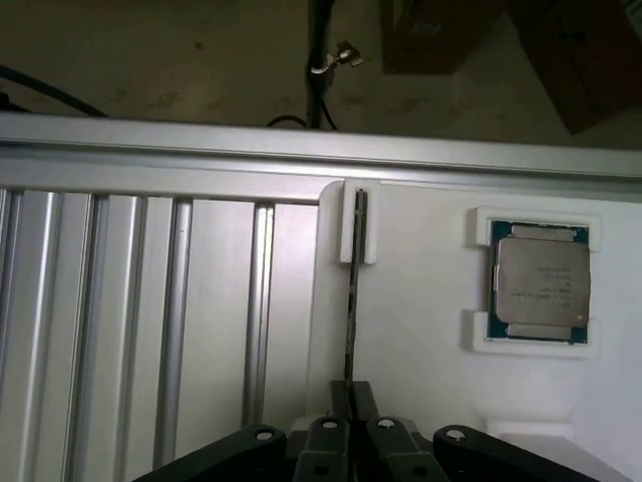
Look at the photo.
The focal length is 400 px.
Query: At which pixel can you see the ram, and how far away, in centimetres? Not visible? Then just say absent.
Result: (351, 301), 17.6 centimetres
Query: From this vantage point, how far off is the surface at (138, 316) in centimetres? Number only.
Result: 18.5
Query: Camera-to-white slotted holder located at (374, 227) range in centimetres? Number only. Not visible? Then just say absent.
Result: 16.9
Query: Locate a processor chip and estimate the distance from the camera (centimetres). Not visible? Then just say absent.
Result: (539, 290), 17.2 centimetres
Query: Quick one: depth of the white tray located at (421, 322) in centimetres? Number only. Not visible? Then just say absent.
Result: 18.1
